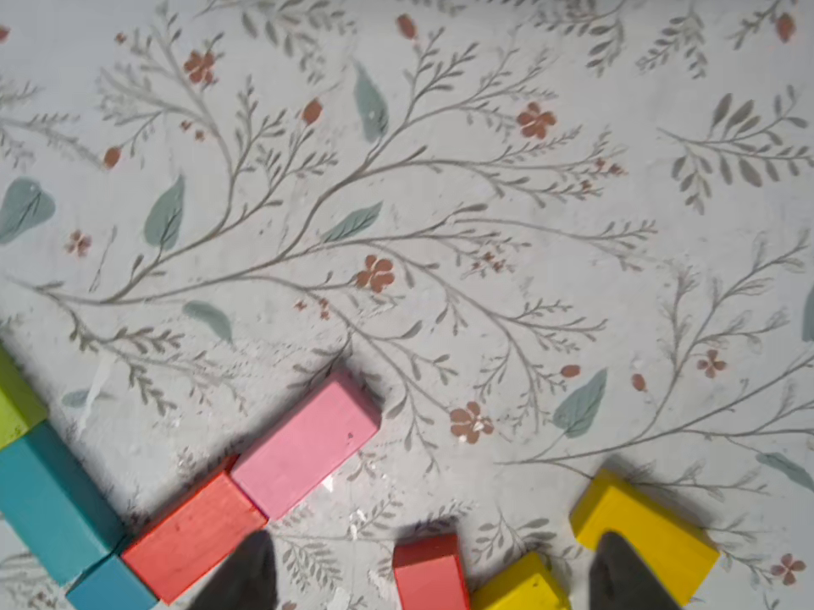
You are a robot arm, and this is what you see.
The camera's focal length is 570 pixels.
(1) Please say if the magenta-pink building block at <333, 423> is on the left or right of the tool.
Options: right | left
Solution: left
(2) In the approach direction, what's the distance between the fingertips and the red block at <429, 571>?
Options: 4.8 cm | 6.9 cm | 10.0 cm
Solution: 10.0 cm
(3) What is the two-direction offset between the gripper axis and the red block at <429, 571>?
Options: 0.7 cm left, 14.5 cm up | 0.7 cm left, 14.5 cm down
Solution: 0.7 cm left, 14.5 cm down
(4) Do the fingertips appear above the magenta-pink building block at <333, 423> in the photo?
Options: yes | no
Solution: no
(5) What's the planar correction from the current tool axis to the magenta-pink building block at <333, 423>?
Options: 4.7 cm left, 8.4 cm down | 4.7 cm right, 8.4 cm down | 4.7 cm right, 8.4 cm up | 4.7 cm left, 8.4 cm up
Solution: 4.7 cm left, 8.4 cm down
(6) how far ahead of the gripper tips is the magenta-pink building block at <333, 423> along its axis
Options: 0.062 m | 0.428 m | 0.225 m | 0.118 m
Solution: 0.118 m
